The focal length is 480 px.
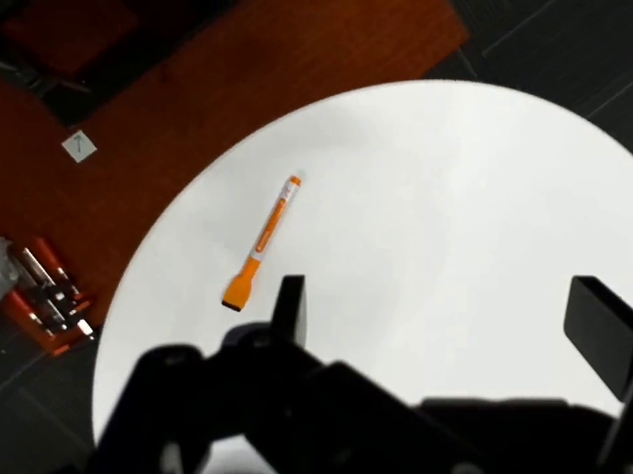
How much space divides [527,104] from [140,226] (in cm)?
92.0

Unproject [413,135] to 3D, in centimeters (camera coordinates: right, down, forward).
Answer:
(8.3, -8.6, 40.7)

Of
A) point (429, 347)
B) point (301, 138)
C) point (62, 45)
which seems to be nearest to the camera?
point (301, 138)

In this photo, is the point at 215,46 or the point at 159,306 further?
the point at 215,46

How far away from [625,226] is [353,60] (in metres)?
0.789

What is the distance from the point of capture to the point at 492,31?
3.652ft

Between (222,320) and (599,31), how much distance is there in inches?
46.78

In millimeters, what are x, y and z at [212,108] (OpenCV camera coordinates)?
(-229, -286, 1090)

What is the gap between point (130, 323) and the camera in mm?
410

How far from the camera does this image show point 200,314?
1.366 ft

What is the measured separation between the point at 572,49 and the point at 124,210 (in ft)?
3.663

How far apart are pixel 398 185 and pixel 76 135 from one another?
35.21 inches

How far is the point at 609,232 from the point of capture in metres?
0.449

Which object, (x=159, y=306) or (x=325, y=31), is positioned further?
(x=325, y=31)

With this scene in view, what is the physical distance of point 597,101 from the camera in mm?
1166

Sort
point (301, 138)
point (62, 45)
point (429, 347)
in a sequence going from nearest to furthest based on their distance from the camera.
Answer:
point (301, 138), point (429, 347), point (62, 45)

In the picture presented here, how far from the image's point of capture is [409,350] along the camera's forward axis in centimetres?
44.8

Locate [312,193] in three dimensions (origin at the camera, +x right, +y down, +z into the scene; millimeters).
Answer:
(-3, -37, 406)

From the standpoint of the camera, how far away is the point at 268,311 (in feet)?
1.390

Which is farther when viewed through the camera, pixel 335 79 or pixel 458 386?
pixel 335 79

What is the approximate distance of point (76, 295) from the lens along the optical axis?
1125 mm

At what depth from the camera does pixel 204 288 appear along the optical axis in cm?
41.2

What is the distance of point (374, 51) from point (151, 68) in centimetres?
49.2
